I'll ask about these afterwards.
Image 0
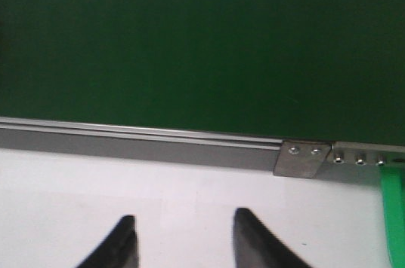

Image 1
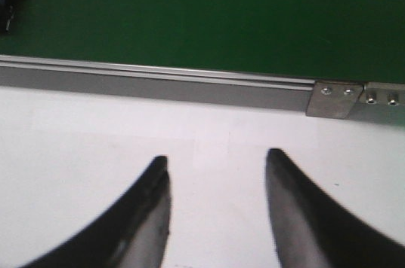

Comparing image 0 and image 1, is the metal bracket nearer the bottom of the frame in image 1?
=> no
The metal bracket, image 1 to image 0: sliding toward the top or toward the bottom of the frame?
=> toward the bottom
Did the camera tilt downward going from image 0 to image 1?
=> yes
